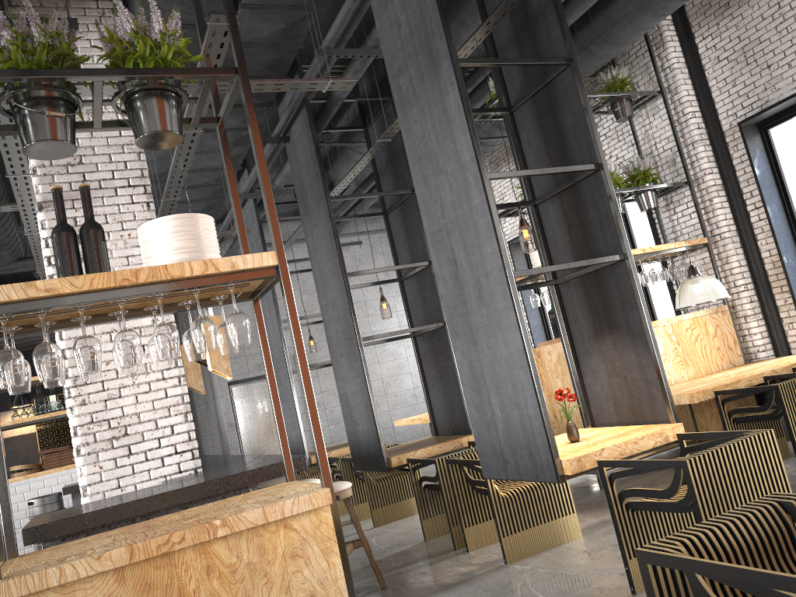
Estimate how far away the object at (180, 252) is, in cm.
306.6
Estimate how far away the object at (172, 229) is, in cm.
308.0
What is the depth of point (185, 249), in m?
3.048
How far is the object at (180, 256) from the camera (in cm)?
306.3
